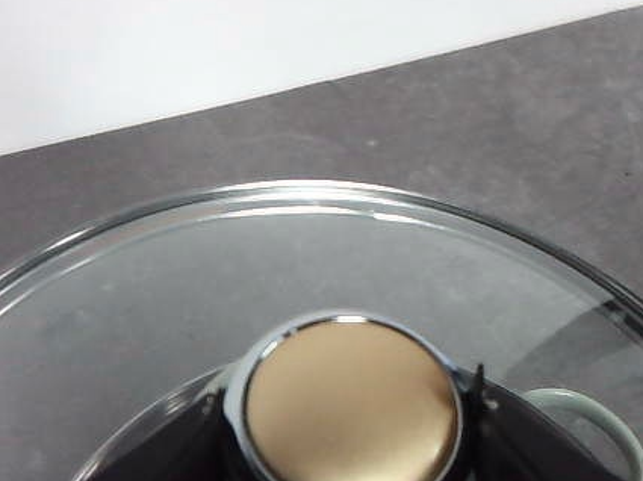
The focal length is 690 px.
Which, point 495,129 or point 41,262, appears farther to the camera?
point 495,129

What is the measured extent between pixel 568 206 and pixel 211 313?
0.348 meters

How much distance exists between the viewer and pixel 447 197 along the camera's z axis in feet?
2.109

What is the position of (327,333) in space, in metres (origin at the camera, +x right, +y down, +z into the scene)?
(0.001, 0.017, 0.121)

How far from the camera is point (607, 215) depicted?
2.062 ft

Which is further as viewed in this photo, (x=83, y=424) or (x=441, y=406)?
(x=83, y=424)

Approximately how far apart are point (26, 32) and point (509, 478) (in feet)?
2.042

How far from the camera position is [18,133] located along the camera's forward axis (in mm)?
662

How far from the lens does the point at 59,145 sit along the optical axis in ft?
2.255

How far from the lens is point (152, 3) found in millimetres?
650

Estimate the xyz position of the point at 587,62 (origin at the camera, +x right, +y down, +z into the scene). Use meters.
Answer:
(0.330, -0.221, 0.853)

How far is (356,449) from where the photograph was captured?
0.105 metres

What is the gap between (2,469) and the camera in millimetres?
426

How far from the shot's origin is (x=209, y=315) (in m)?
0.512

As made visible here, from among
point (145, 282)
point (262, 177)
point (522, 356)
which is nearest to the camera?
point (522, 356)

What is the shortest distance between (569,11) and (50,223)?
71.0 cm

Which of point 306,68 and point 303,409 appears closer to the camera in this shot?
point 303,409

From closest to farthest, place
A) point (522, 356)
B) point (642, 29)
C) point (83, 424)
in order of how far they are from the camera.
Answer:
1. point (83, 424)
2. point (522, 356)
3. point (642, 29)

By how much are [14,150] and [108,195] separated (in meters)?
0.116

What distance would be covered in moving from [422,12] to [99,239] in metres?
0.671

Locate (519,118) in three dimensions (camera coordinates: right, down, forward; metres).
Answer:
(0.217, -0.133, 0.751)

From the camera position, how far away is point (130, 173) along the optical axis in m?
0.658

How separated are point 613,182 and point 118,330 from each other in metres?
0.478
